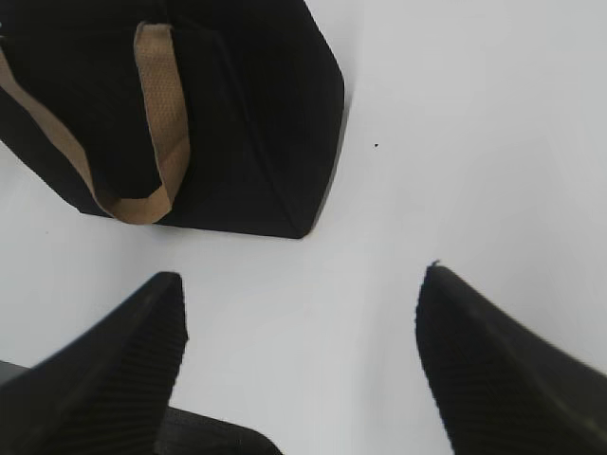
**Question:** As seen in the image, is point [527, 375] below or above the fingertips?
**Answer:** below

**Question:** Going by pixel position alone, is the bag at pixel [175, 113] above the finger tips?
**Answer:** yes

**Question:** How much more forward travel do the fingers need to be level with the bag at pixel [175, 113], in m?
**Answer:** about 0.200 m

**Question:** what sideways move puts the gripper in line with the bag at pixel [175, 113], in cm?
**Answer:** 7.6 cm to the left

